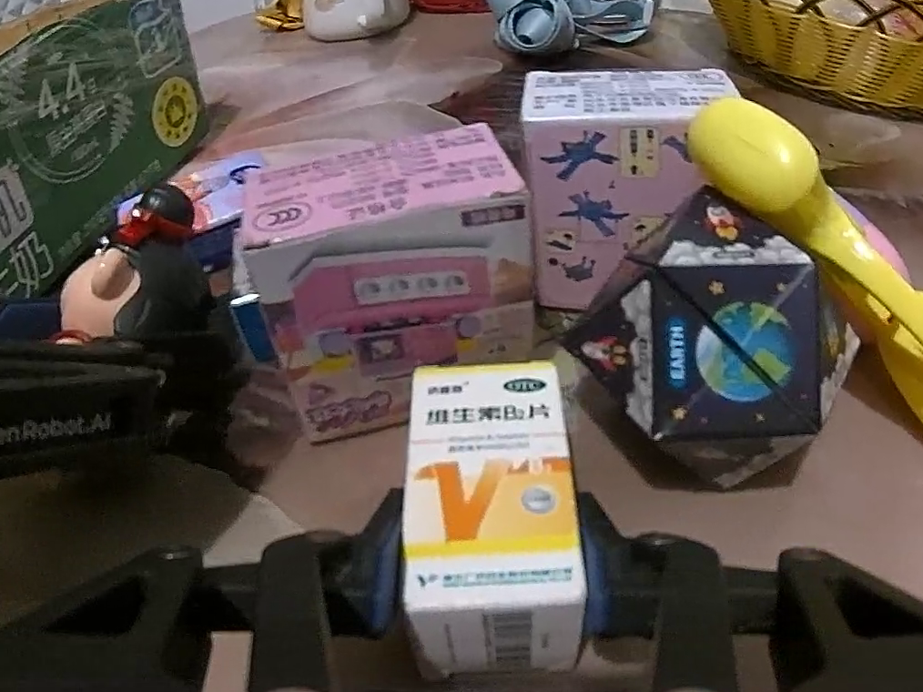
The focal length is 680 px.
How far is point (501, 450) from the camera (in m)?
0.13
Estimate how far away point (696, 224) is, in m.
0.15
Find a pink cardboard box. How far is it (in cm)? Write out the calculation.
Location: (390, 259)
Edges: (262, 313), (531, 251)
Apparent size = √((531 - 262)² + (313 - 251)²) = 276 px
Actual size ≈ 6.9 cm
Depth = focal length × actual size / apparent size = 680 × 6.9 / 276 = 17.0 cm
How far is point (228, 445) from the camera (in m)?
0.20
